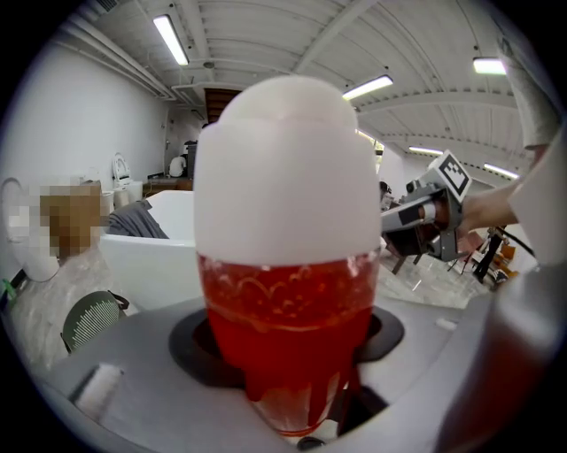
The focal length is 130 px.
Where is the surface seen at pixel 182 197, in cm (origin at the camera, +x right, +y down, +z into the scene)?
(-74.6, -19.5, 81.4)

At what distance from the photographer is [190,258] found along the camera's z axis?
0.35 m

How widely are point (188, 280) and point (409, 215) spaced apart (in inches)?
22.83

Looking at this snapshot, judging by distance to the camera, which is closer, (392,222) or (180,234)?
(392,222)

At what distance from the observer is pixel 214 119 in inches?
114.60

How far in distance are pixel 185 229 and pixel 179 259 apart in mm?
611

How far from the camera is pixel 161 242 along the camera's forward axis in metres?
0.32

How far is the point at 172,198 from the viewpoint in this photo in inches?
30.60

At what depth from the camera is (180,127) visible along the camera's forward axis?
2816 millimetres

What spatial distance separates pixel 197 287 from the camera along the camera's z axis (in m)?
0.41

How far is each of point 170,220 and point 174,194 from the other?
0.690ft

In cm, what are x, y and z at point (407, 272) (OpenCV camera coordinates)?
(153.2, 60.9, 130.2)

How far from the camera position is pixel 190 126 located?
2.95 metres

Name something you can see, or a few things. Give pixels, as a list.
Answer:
- red bottle (285, 305)

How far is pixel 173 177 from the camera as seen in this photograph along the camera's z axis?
103.87 inches

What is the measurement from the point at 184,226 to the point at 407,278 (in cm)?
226.8
